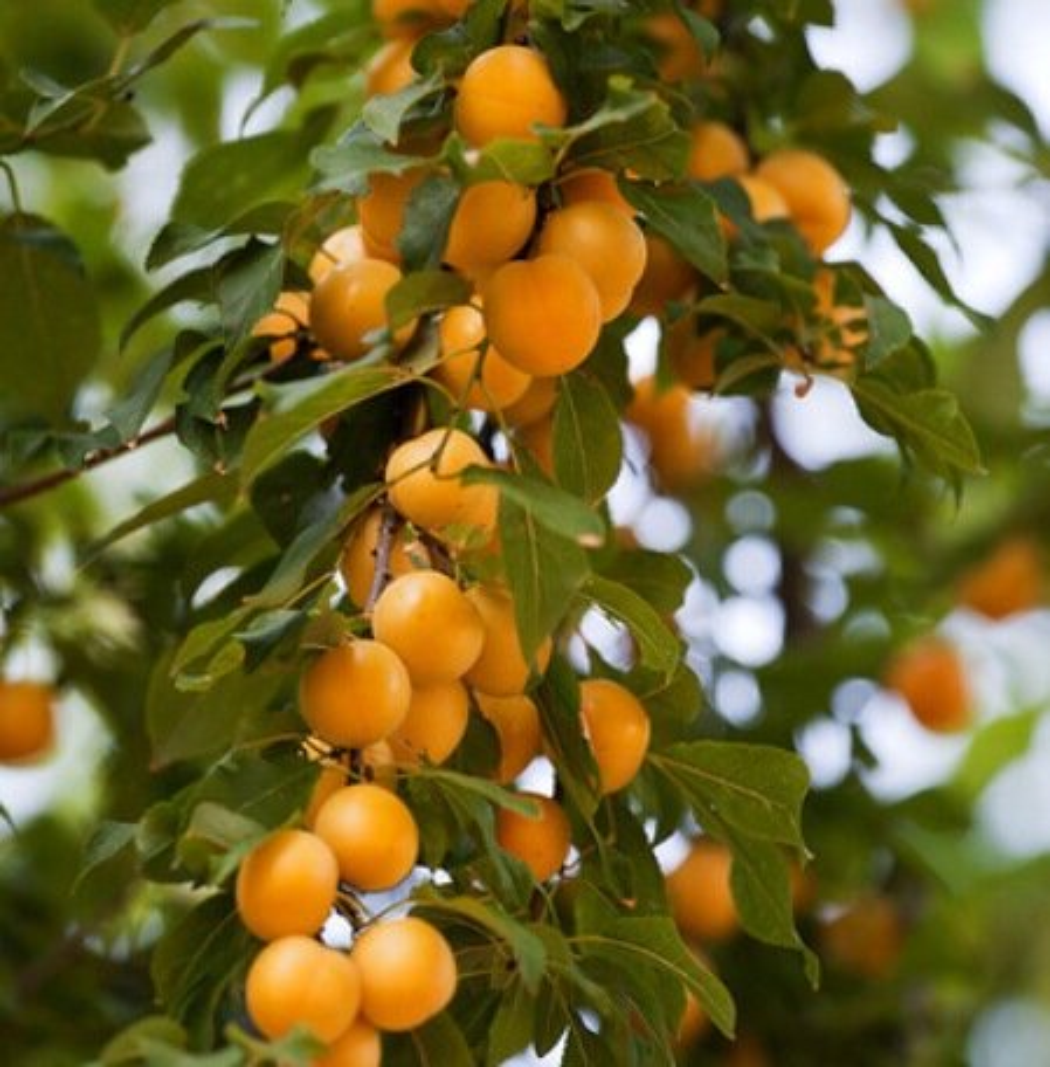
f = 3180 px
Q: How wide is the ripe yellow fruit seen at (543, 314), so I know how far to open the claw? [millimetres] No need to be exact.
A: 28 mm, roughly.
Q: What is the true 3D distance from the thin twig seen at (382, 555) to the green leaf seen at (539, 572)? [millimetres] No need to be exact.
A: Best guess: 49 mm.
